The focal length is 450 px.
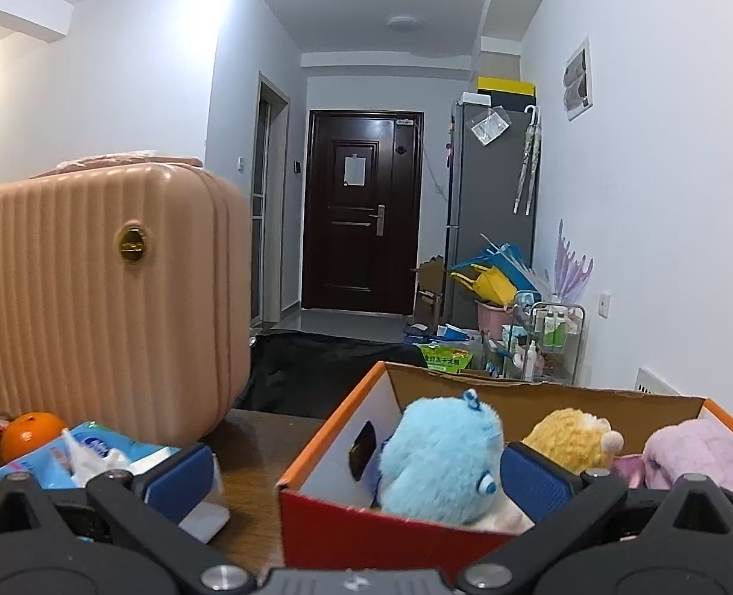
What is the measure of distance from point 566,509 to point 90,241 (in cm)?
33.5

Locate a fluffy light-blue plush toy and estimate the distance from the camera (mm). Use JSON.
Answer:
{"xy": [439, 451], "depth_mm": 221}

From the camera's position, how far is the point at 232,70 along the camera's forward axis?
103.70 inches

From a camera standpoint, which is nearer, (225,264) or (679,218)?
(225,264)

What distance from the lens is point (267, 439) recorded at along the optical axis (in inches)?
15.32

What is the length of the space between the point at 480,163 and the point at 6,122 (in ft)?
11.73

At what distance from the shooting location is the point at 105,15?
2.32 metres

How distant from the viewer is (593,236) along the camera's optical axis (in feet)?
5.76

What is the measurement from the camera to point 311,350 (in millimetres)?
1156

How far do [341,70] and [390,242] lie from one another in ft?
6.24

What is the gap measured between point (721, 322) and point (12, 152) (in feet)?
13.46

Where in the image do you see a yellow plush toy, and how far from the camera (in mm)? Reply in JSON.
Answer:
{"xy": [572, 430], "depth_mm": 235}

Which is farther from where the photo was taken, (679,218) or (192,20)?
(192,20)

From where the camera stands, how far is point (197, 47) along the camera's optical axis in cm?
230.8

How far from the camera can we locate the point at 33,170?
2.53 m

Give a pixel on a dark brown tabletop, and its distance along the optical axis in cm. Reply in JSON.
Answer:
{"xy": [252, 433], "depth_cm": 39.8}

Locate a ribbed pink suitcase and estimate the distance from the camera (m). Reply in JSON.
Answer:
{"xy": [102, 295], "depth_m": 0.294}

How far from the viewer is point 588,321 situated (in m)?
1.75

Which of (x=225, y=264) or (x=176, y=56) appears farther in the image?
(x=176, y=56)

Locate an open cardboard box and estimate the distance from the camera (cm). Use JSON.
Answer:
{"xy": [337, 433], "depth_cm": 26.9}

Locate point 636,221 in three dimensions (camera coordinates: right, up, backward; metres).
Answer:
(0.923, 0.279, -1.337)

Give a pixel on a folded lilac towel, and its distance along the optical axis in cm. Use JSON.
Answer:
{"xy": [704, 454], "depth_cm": 18.7}

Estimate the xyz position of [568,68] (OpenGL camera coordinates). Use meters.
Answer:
(1.037, 1.204, -1.955)
